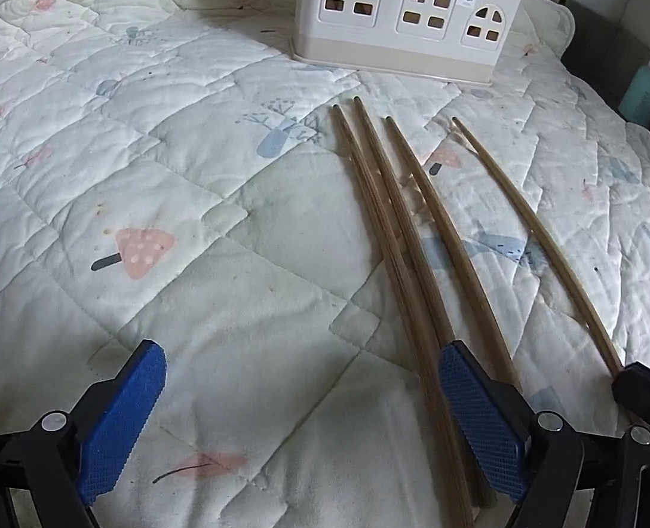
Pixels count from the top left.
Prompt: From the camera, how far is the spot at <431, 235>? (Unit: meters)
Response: Looks like 0.173 meters.

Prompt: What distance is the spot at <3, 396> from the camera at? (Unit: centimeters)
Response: Approximately 9.4 centimeters.

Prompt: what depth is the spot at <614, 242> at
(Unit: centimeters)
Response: About 19.7 centimeters.

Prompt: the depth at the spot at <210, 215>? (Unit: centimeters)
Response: 16.0 centimeters, roughly.

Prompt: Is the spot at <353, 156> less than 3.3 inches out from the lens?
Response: no

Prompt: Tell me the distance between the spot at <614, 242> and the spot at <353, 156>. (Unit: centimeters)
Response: Around 19.2 centimeters, point to point.

